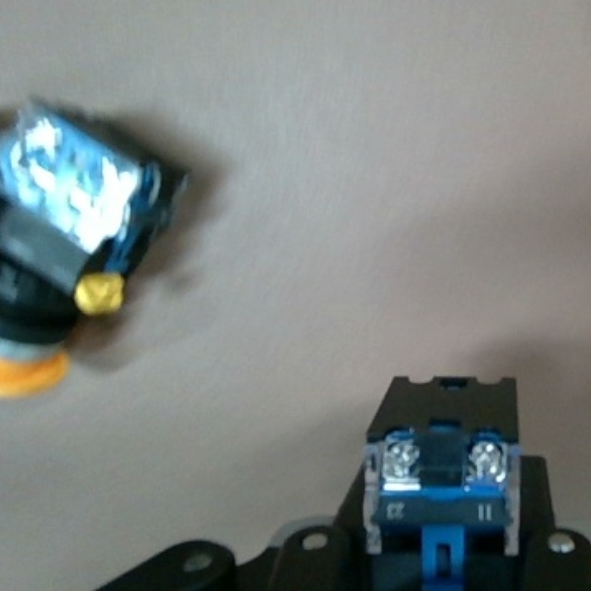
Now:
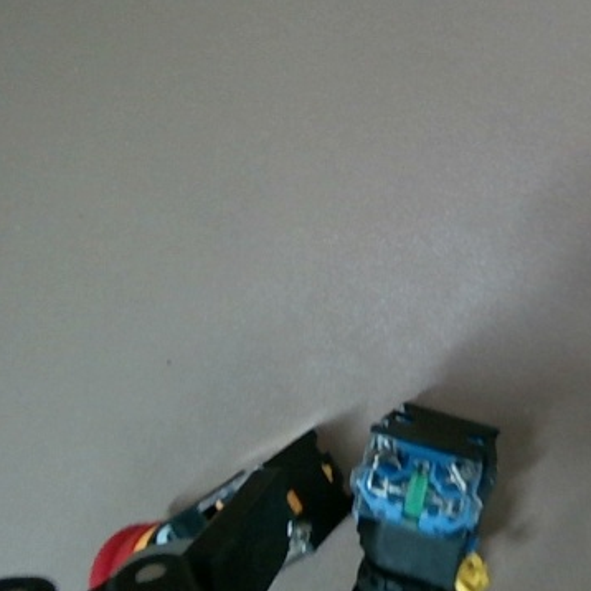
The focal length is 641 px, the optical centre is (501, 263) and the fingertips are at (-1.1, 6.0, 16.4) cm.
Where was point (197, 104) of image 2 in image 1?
out of view
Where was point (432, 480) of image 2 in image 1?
[83, 176]
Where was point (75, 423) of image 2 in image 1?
out of view
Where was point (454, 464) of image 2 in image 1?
[113, 166]
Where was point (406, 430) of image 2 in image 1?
[78, 122]
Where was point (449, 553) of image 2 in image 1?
[79, 256]
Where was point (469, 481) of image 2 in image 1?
[127, 188]
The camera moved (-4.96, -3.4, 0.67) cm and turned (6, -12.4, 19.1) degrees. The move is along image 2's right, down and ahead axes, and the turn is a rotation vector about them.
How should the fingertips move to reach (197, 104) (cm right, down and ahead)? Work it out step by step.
Match in image 1: out of view, so can't triangulate
Depth by eye: about 21.0 cm
Right of the camera = (x - centre x) * depth / focal length = (197 - 501) * 21.0 / 641 = -10.0 cm
Down from the camera = (y - centre y) * depth / focal length = (104 - 263) * 21.0 / 641 = -5.2 cm
From the fingertips = (right, down, depth) - fingertips = (-10.0, -5.2, 21.0) - (-1.1, 6.0, 16.4) = (-8.9, -11.2, 4.6) cm
Between the fingers? no
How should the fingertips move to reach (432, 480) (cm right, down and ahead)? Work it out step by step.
Match in image 1: (83, 176)
Lens distortion: small
With the camera's turn undone = (83, 176) rotated by (-6, 12.4, -19.1) degrees = (262, 353)
Parallax in x = 262 - 432 = -170 px
Pixels from centre = 262 - 501 = -239 px
Depth = (focal length * move right - pixels from centre * move ahead) / parallax = (641 * (-4.96) - (-239) * 0.67) / (-170) = (-3179.36 - (-160.13)) / (-170) = -3019.23 / (-170) = 17.8 cm
Right of the camera = (x - centre x) * depth / focal length = (432 - 501) * 17.8 / 641 = -1.9 cm
Down from the camera = (y - centre y) * depth / focal length = (480 - 263) * 17.8 / 641 = 6.0 cm
From the fingertips = (right, down, depth) - fingertips = (-1.9, 6.0, 17.8) - (-1.1, 6.0, 16.4) = (-0.8, 0.0, 1.4) cm
Between the fingers? maybe
